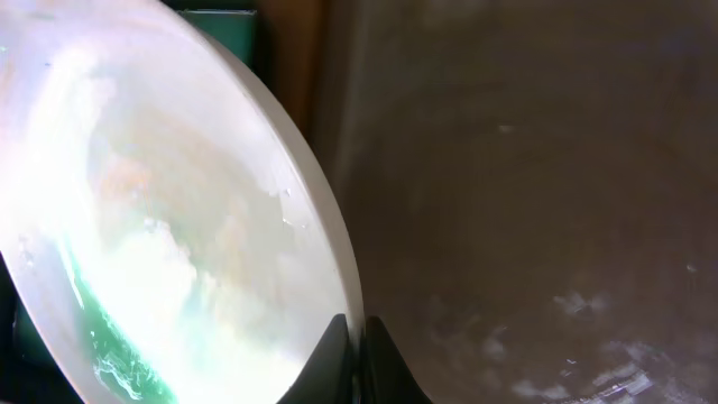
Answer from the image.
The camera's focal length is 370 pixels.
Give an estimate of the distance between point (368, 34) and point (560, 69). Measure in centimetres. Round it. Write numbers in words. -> eleven centimetres
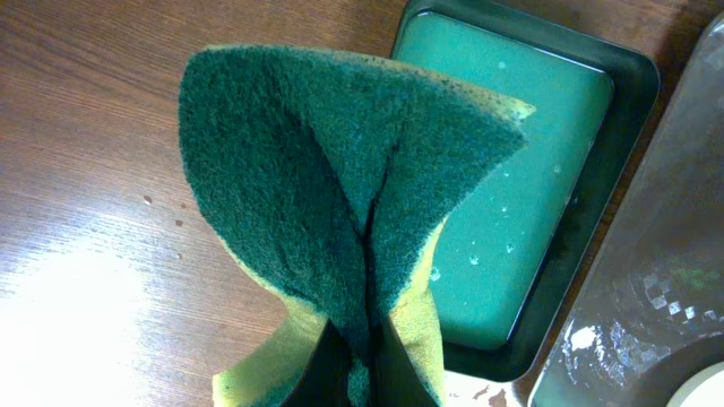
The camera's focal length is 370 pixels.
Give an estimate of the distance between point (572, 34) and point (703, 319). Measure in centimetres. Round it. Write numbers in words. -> thirty centimetres
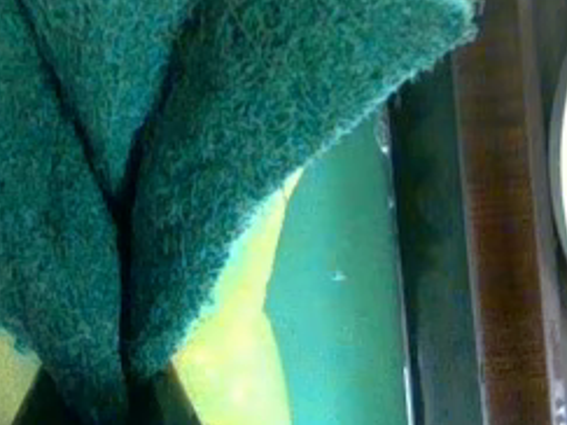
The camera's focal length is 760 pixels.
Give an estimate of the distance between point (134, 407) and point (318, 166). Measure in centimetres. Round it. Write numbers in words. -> seventeen centimetres
